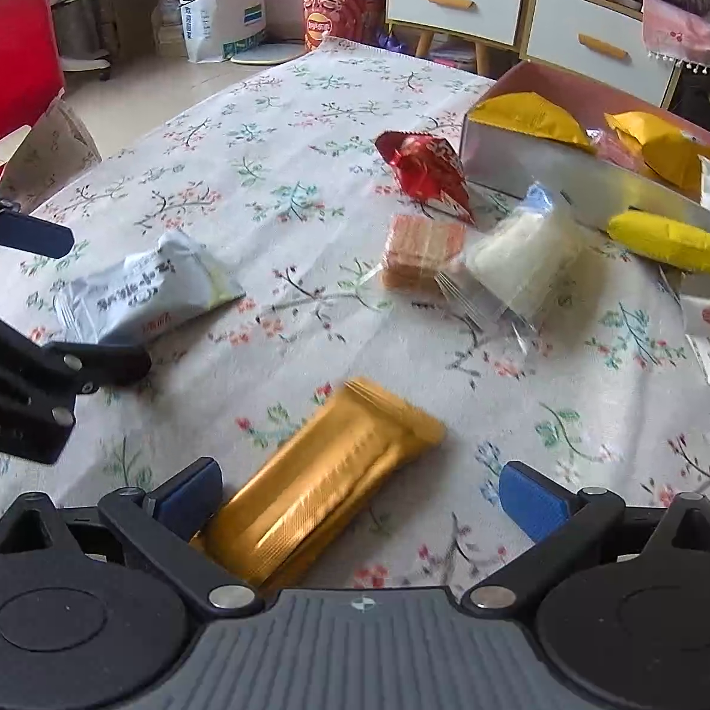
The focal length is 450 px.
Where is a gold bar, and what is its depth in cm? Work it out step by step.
Pixel: (319, 484)
Edge pixels: (279, 447), (352, 518)
Apparent span = sqrt((352 - 279)^2 + (518 - 447)^2) = 102 px
Real span ≈ 3.4 cm
Distance from the camera = focal length * real span / apparent span = 450 * 3.4 / 102 = 15.0 cm
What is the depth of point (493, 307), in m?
0.181
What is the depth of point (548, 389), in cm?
17.8
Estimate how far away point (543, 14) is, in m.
0.765
